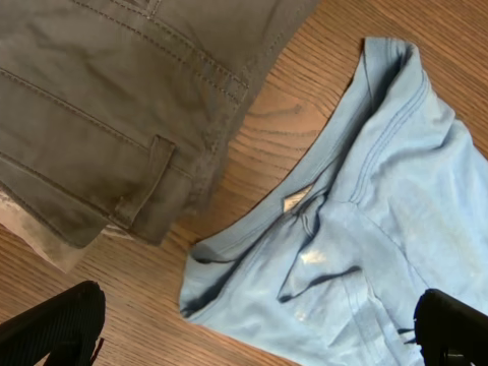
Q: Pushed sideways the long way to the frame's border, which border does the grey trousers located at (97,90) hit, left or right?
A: right
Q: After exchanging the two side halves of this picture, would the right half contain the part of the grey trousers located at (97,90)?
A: yes
